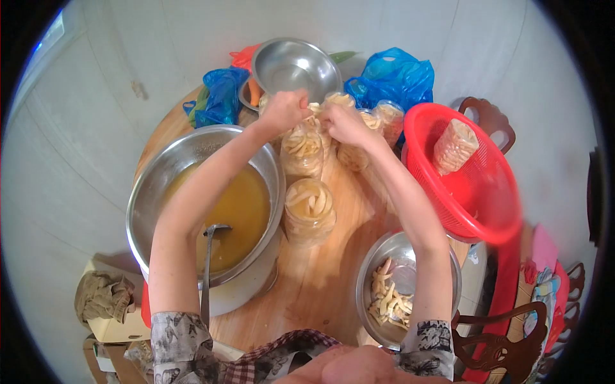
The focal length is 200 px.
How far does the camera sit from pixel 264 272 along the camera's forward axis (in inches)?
15.69

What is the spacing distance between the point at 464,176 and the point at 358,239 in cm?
43.5

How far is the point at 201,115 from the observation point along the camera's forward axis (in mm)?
526

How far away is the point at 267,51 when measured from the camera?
49.9 centimetres

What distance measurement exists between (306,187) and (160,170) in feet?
1.266

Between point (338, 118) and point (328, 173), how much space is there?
0.229m

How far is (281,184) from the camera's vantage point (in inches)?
14.50

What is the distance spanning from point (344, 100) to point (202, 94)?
0.635m

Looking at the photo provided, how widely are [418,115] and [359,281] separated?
43.1cm

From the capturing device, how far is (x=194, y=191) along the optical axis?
9.68 inches

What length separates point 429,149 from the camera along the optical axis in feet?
1.842

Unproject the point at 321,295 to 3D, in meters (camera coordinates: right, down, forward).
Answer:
(0.045, 0.223, 0.399)

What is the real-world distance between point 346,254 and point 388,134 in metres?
0.339

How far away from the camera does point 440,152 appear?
46.7cm

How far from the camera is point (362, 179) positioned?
54.5 centimetres

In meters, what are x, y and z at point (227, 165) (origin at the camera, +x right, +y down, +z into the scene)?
(-0.114, -0.047, 0.289)

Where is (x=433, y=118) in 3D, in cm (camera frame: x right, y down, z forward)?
(40.2, -23.5, 46.4)

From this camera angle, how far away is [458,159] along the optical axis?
1.390 ft
